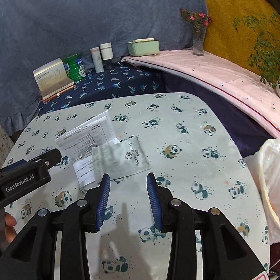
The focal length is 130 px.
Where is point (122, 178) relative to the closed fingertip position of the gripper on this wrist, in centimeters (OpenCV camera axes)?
(-1.9, 2.4, 8.8)

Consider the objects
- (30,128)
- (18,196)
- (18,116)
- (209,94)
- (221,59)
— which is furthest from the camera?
(221,59)

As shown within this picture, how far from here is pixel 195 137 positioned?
0.879 ft

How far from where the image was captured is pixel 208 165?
0.22 metres

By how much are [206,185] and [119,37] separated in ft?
3.28

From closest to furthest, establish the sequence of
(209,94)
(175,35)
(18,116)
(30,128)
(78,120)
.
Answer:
1. (78,120)
2. (30,128)
3. (209,94)
4. (18,116)
5. (175,35)

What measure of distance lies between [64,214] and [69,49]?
37.75 inches

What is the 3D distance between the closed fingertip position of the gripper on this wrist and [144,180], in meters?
0.09

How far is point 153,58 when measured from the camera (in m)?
0.68

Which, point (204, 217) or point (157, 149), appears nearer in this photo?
point (204, 217)

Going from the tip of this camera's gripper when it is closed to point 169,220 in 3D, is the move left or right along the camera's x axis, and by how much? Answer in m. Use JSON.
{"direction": "right", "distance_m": 0.028}

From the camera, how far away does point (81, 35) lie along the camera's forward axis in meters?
0.61

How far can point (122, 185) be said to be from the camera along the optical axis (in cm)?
20.7

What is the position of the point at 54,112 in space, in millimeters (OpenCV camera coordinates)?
(-323, -109, 425)

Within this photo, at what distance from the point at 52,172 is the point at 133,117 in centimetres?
23.4

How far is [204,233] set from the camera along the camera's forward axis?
0.06 meters

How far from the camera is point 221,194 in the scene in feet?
0.57

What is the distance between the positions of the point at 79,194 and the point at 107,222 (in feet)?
0.23

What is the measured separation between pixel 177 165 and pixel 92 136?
0.527 feet

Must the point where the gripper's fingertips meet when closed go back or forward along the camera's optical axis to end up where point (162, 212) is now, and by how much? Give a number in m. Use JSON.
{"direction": "back", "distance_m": 0.055}

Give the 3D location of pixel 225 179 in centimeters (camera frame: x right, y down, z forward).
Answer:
(15.0, 6.6, 19.0)

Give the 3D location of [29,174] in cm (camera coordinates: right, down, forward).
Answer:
(-9.2, 2.8, 8.0)

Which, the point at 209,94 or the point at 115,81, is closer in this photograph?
the point at 209,94

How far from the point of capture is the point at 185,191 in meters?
0.19

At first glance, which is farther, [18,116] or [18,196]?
[18,116]

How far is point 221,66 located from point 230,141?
64.9 cm

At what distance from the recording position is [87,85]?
2.150ft
